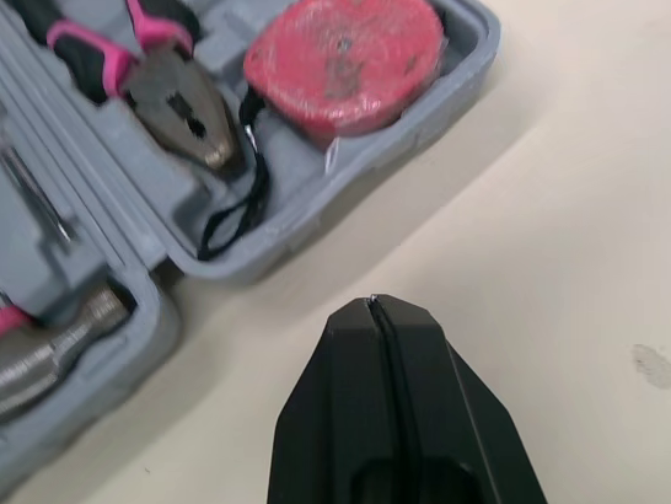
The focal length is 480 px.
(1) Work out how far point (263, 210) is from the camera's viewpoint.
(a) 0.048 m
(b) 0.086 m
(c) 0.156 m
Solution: c
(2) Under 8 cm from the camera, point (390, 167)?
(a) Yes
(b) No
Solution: b
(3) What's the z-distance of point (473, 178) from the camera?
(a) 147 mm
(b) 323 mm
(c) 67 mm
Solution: a
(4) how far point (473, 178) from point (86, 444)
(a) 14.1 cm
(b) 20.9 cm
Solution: a
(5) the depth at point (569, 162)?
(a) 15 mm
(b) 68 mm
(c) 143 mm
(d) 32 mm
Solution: c
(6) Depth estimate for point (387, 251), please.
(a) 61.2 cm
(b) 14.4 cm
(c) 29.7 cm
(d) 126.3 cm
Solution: b
